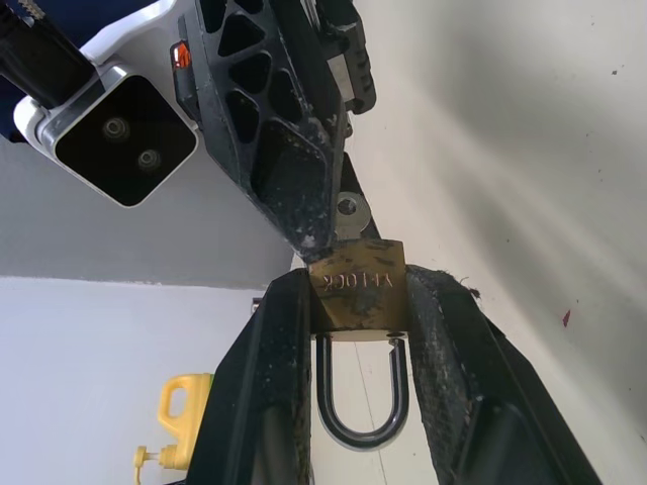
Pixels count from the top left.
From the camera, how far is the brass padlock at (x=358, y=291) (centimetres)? ~9.0 centimetres
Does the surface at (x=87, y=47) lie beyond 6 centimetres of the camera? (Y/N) Y
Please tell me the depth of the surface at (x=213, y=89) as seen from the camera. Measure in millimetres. ~95 millimetres
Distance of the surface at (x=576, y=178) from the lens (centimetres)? ~15.4 centimetres
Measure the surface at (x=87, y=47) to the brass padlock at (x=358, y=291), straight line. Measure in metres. ~0.118 metres
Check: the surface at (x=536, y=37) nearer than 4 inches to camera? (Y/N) N
